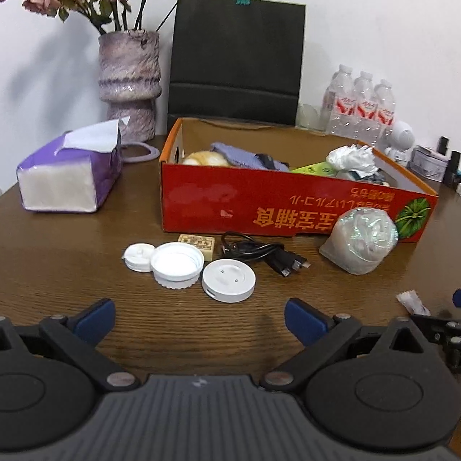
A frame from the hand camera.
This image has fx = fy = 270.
Prompt: Comparing the vase with the small white cap located at (229, 280), is it an error to call the vase the larger one?
Response: no

Prompt: From a fixed spot the same distance from both, which of the vase or the small white cap located at (229, 280) would need more zoom to fill the frame?
Response: the small white cap

Prompt: Sliding the vase straight sideways out of the frame, which way is the longer trip, right or left?
Response: right

Prompt: As a shutter curtain closes across the frame starting from the left, which is hidden last, the vase or the small white cap located at (229, 280)?
Response: the small white cap

Prompt: Does the vase fall short of being as close to the camera as the small white cap located at (229, 280)?
Response: yes

Prompt: Assuming they are the same real size, which would fill less of this camera's frame, the small white cap located at (229, 280) or the vase?
Response: the vase

